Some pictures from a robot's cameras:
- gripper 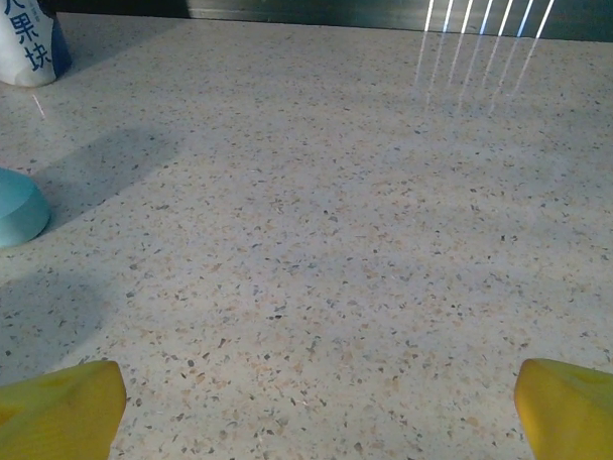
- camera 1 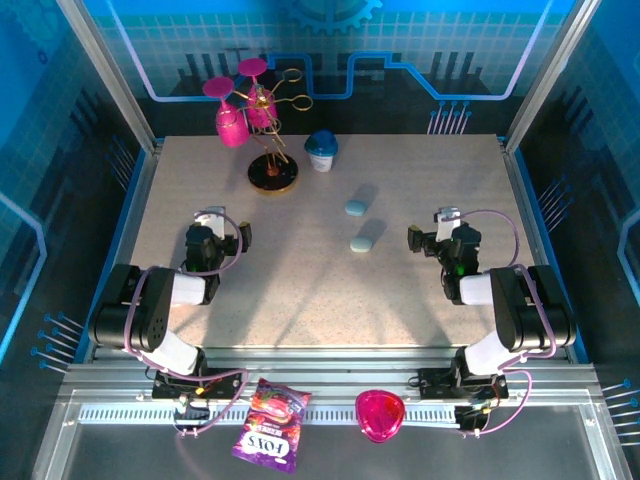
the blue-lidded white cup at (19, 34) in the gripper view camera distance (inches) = 12.0
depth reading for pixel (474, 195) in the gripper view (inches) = 9.4
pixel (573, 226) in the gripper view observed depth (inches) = 8.7
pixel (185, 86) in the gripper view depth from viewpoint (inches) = 13.1
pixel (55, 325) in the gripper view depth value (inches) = 7.3
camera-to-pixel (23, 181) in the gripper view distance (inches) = 8.5
